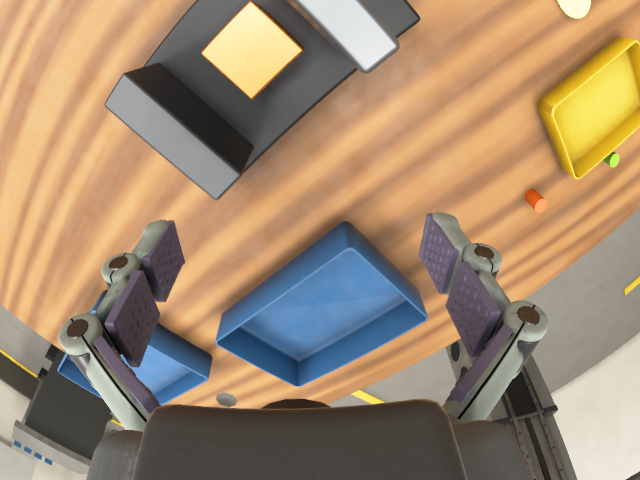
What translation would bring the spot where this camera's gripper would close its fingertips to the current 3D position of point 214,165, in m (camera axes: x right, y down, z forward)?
(-0.062, -0.048, 0.070)

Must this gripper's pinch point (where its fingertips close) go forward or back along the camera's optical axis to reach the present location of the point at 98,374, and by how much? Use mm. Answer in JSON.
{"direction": "back", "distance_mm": 68}

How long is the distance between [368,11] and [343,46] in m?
0.02

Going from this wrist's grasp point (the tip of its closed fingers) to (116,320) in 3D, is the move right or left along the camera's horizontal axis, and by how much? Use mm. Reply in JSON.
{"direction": "left", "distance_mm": 52}

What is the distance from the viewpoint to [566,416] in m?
2.39

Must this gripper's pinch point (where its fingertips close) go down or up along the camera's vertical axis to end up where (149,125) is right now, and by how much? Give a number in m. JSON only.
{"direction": "up", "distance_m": 0.074}

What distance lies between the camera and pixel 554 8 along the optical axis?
206 mm

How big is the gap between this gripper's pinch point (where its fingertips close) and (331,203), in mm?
197

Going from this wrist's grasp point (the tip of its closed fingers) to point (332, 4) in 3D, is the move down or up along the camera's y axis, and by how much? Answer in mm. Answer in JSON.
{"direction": "up", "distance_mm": 111}

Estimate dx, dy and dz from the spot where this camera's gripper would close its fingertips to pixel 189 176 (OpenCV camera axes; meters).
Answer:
(-0.082, -0.042, 0.074)

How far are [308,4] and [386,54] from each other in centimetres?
4.6

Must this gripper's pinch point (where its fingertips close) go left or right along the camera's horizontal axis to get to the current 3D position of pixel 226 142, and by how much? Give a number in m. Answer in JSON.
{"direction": "left", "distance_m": 0.059}

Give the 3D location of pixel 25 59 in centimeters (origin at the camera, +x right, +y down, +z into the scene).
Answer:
(-31.0, -19.0, 21.2)

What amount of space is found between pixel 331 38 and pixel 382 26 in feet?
0.09

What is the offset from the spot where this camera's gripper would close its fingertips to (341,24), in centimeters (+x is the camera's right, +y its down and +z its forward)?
(1.9, -10.3, -0.3)

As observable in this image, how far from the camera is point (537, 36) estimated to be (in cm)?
22.6

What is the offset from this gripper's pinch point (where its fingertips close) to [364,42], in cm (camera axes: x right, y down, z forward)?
(3.0, -9.6, 0.2)

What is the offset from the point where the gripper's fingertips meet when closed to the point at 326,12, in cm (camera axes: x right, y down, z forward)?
(1.1, -10.8, -0.7)

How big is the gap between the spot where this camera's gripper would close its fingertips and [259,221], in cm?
21.1

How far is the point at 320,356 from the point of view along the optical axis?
0.46m
